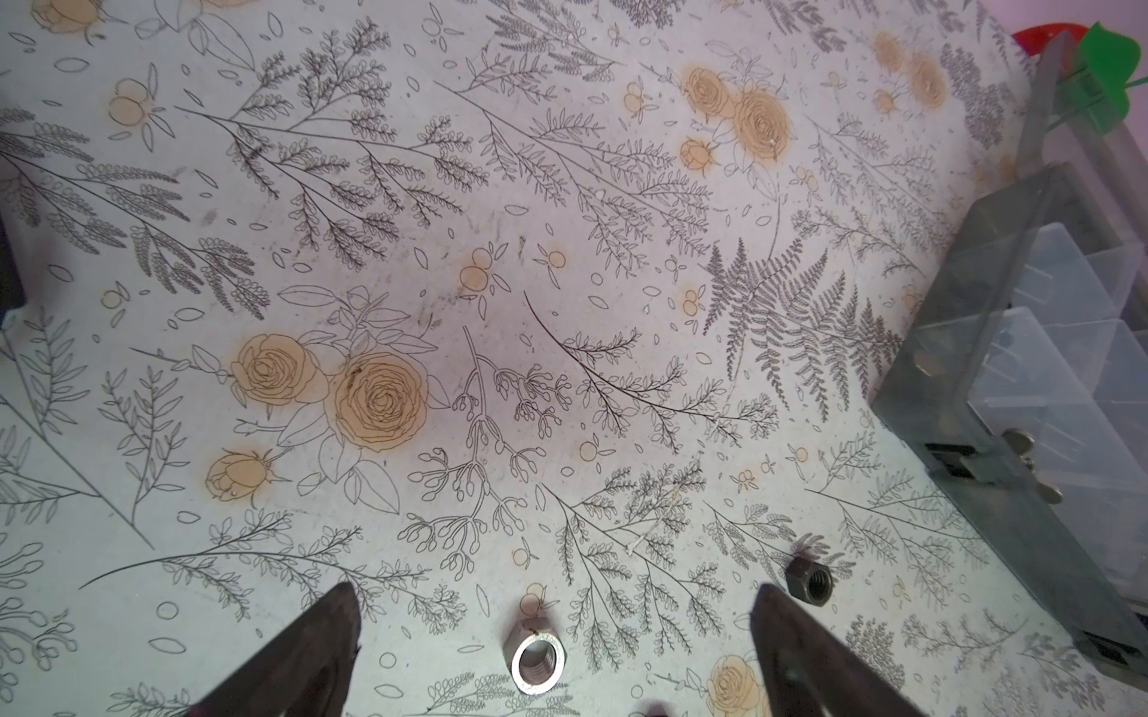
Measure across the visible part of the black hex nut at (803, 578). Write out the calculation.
Real size ≈ 2.7 cm
Edges: (785, 569), (832, 592)
Size in pixels = sqrt((832 - 785)^2 + (592 - 569)^2) = 52 px
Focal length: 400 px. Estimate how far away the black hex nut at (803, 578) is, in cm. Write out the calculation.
Depth = focal length * real size / size in pixels = 400 * 2.7 / 52 = 20.8 cm
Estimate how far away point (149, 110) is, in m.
0.16
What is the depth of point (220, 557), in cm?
15.1
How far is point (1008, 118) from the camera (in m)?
0.33
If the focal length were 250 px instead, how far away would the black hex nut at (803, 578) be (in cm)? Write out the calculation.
Depth = focal length * real size / size in pixels = 250 * 2.7 / 52 = 13.0 cm
